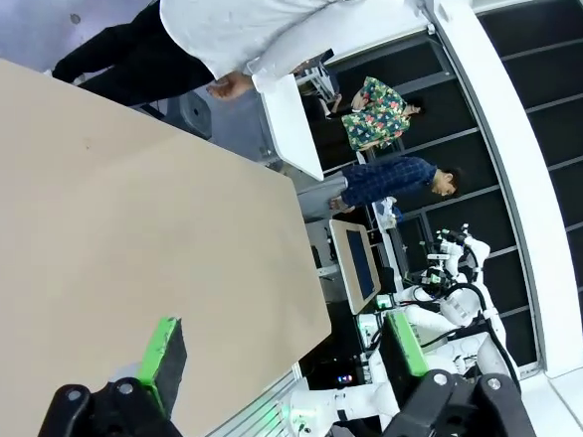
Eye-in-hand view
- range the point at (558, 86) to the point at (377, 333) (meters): 3.5
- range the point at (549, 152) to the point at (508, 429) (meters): 4.3
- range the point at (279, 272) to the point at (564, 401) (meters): 3.3
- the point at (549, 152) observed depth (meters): 3.2
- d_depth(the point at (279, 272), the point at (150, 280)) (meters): 0.5
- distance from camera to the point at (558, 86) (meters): 3.1
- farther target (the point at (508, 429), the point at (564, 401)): point at (564, 401)
